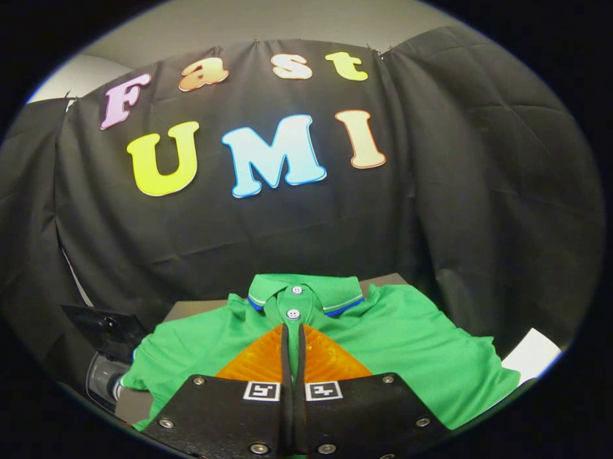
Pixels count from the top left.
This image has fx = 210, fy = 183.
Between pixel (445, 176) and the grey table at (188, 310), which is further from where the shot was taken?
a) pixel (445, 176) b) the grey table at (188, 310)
a) pixel (445, 176)
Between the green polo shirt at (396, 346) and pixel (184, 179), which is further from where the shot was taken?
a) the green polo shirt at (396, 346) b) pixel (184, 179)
b) pixel (184, 179)
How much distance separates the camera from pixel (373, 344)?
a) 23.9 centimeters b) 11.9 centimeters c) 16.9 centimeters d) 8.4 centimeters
c) 16.9 centimeters
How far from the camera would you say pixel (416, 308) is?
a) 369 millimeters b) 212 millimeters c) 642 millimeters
b) 212 millimeters
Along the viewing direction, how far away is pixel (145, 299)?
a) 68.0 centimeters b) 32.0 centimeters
a) 68.0 centimeters
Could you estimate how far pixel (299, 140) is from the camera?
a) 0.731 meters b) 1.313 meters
a) 0.731 meters
